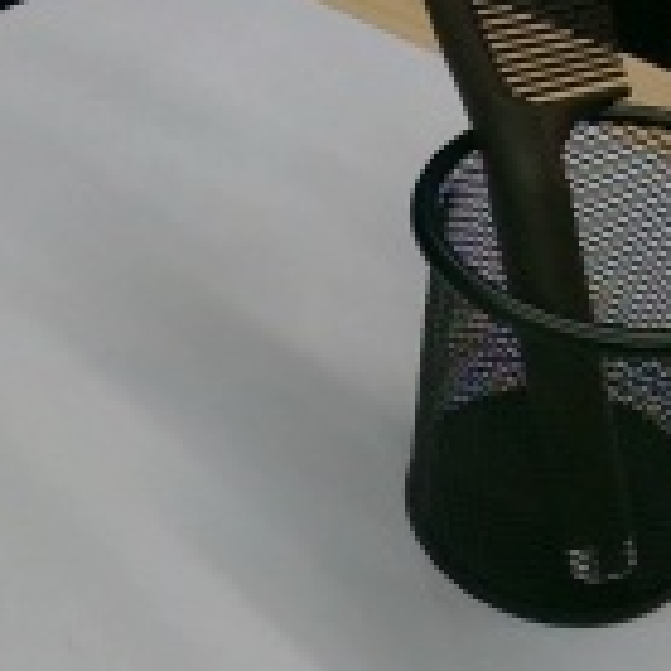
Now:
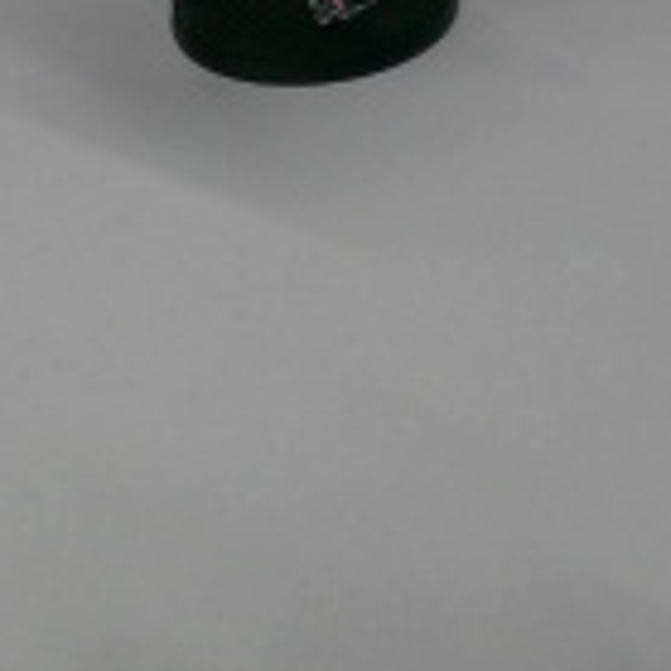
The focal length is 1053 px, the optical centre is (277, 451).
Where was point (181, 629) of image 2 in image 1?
out of view
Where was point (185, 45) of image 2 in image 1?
[415, 526]
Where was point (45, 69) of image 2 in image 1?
[270, 523]
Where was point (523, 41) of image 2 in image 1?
out of view
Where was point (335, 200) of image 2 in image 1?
out of view
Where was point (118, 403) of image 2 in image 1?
out of view
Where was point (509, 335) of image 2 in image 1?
out of view
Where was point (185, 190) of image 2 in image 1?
out of view
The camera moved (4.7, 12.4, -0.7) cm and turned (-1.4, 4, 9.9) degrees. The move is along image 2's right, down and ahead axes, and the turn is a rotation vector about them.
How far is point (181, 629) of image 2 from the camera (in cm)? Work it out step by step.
Match in image 1: out of view, so can't triangulate
Depth: about 17.3 cm
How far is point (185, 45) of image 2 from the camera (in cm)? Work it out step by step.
Match in image 1: (415, 526)
Lens distortion: small
Corrected for the turn = (415, 526) rotated by (1.4, -4, -9.9) degrees = (350, 482)
Disparity in y = 482 - 45 = 437 px
Pixels from centre = 482 - 451 = 31 px
Depth = (focal length * move down - pixels from centre * move ahead) / disparity = (1053 * 12.4 - 31 * (-0.7)) / 437 = (13057.2 - (-21.7)) / 437 = 13078.9 / 437 = 29.9 cm
